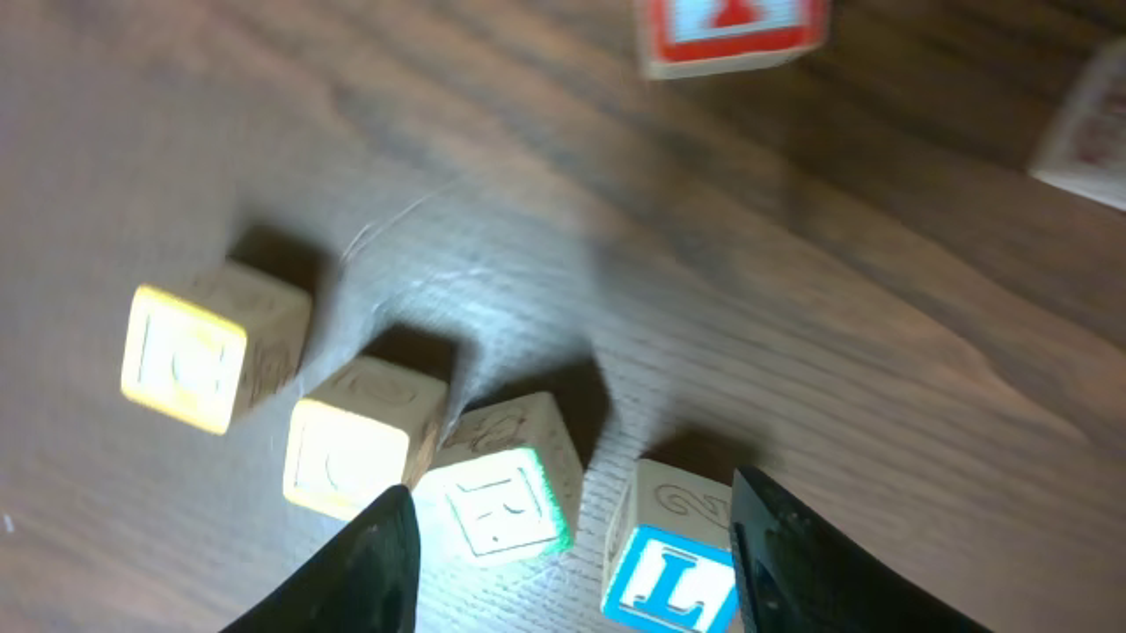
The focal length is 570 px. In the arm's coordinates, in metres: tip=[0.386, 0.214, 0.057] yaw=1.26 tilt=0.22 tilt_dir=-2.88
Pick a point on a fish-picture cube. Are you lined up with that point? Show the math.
Fish-picture cube: pixel (505, 473)
Going straight down, the gripper lands at: (586, 383)
Gap right in the picture ≈ -0.017 m
Gap up in the picture ≈ -0.013 m
Picture right, in the arm's axes = (cos(yaw), sin(yaw)) = (cos(1.26), sin(1.26)) = (0.306, 0.952)
Picture up, in the arm's axes = (-sin(yaw), cos(yaw)) = (-0.952, 0.306)
Move = gap right × picture right + gap up × picture up = -0.017 × (0.306, 0.952) + (-0.013) × (-0.952, 0.306) = (0.007, -0.020) m
New position = tip + move = (0.386, 0.214) + (0.007, -0.020) = (0.393, 0.194) m
Distance to move = √(0.007² + (-0.020)²) = 0.021 m
Lined up (within 0.02 m)? 0.021 ≥ 0.02, so no
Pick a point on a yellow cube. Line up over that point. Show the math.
Yellow cube: pixel (217, 327)
Going straight down, the gripper lands at: (586, 383)
Gap right in the picture ≈ -0.085 m
Gap up in the picture ≈ 0.021 m
Picture right, in the arm's axes = (cos(yaw), sin(yaw)) = (cos(1.26), sin(1.26)) = (0.306, 0.952)
Picture up, in the arm's axes = (-sin(yaw), cos(yaw)) = (-0.952, 0.306)
Move = gap right × picture right + gap up × picture up = -0.085 × (0.306, 0.952) + 0.021 × (-0.952, 0.306) = (-0.046, -0.074) m
New position = tip + move = (0.386, 0.214) + (-0.046, -0.074) = (0.340, 0.140) m
Distance to move = √((-0.046)² + (-0.074)²) = 0.087 m
Already lined up (within 0.02 m)? 0.087 ≥ 0.02, so no
